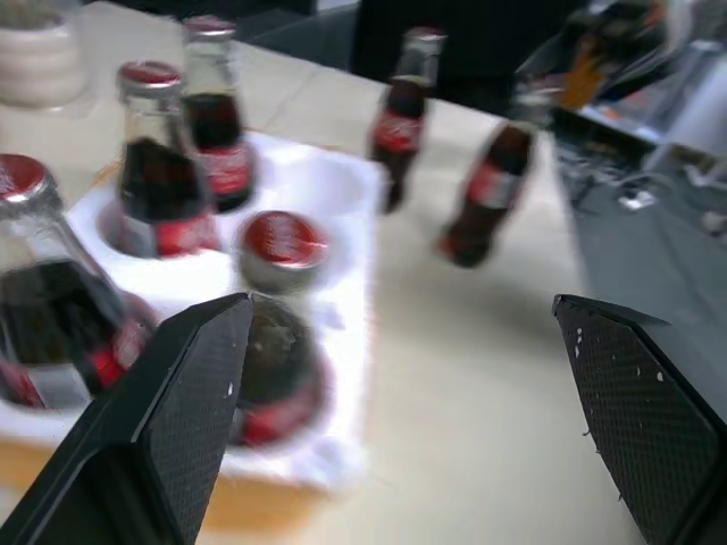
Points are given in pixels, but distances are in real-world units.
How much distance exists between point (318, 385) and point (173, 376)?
0.15 meters

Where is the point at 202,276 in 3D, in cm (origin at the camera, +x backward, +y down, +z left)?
(-24.5, 0.1, 8.7)

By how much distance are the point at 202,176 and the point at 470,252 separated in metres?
0.26

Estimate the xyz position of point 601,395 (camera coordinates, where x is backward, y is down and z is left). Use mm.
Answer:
(-84, 23, -45)

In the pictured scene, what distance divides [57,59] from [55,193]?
0.43 meters

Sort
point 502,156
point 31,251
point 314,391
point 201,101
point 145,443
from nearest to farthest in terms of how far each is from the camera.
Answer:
point 145,443 < point 31,251 < point 314,391 < point 201,101 < point 502,156

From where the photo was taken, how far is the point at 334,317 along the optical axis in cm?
23.6

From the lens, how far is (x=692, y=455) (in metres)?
0.06

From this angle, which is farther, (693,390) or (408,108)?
(408,108)

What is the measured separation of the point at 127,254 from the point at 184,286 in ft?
0.12

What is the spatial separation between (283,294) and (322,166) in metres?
0.21

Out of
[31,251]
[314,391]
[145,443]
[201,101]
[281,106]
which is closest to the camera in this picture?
[145,443]

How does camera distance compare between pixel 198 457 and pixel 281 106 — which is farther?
pixel 281 106

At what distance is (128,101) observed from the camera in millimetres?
202

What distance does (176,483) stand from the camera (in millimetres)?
64

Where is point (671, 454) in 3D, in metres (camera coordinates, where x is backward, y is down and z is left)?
(-0.064, 0.026, -0.045)

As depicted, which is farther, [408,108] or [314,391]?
[408,108]

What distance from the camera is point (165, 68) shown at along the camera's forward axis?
0.692 ft

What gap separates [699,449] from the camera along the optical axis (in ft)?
0.20

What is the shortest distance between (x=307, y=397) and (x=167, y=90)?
15.5cm

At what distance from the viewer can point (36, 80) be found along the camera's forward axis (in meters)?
0.46

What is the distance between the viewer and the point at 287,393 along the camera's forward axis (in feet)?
0.59

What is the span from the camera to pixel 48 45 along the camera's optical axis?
451mm
